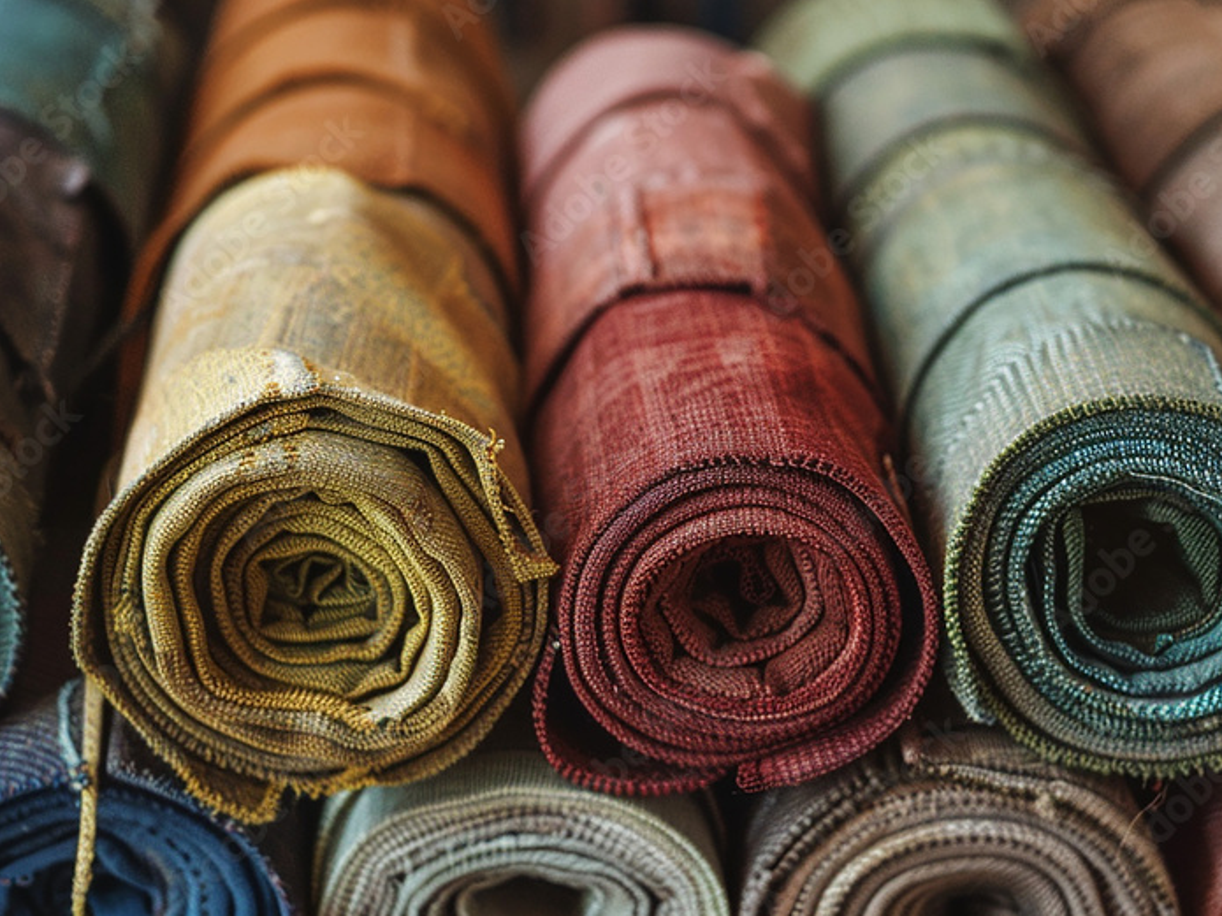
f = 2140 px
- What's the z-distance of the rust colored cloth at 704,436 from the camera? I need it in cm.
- Around 54.4 cm
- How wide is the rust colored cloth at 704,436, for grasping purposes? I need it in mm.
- Around 92 mm
